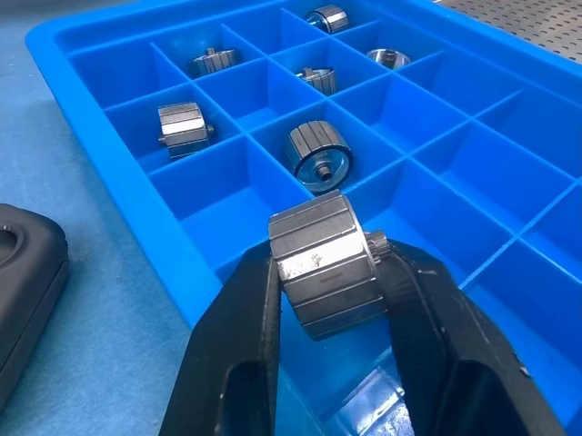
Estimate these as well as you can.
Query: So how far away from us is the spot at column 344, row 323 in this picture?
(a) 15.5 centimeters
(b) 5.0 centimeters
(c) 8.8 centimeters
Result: c
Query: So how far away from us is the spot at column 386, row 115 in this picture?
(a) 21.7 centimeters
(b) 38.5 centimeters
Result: a
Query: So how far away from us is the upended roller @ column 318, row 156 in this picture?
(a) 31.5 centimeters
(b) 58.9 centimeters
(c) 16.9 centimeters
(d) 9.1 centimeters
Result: c
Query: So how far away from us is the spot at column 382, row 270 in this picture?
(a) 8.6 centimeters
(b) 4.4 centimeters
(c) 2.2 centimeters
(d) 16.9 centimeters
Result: a
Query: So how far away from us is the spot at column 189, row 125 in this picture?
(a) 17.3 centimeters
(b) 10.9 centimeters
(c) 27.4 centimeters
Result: a
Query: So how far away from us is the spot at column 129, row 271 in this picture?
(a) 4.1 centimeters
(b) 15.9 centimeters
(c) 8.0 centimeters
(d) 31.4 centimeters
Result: b
